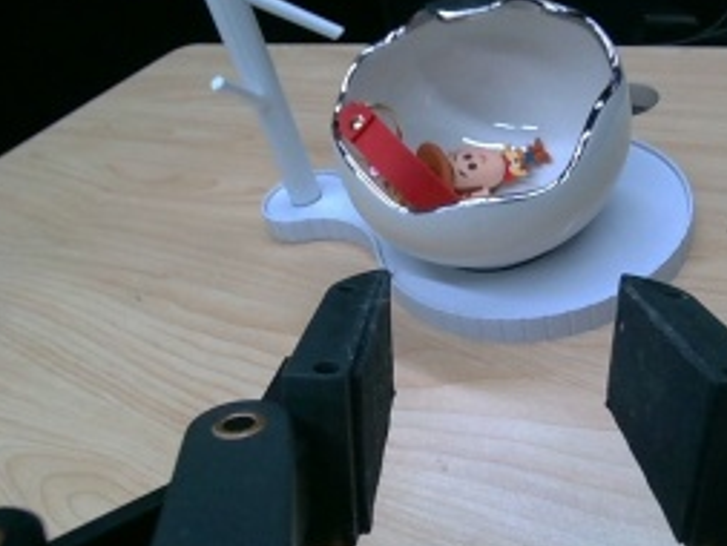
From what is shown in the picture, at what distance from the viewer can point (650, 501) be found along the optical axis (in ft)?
0.670

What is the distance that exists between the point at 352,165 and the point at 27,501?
0.209 meters

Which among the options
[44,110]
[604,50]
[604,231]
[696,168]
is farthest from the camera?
[44,110]

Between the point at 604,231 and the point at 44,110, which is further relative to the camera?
the point at 44,110

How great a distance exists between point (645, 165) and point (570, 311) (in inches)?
4.72

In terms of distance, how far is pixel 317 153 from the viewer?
47.8cm

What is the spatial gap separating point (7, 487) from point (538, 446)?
0.802ft

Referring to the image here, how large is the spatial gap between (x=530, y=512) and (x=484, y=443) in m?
0.035

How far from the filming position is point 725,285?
0.265 m

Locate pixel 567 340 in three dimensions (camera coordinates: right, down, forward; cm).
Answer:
(9.1, 3.0, 27.0)

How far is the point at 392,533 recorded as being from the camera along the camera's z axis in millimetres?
228

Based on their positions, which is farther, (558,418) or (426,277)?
(426,277)

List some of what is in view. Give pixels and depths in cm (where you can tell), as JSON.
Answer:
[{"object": "thin upright white post", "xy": [254, 79], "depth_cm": 35.0}, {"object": "egg-shaped bowl", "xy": [492, 191]}]

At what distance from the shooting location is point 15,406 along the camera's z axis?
35.3cm

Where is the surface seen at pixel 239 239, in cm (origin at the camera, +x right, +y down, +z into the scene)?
(-7.7, -2.1, 41.7)

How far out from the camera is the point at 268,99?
35.7 centimetres

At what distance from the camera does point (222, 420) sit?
0.073 meters

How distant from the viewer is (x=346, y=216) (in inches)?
14.74
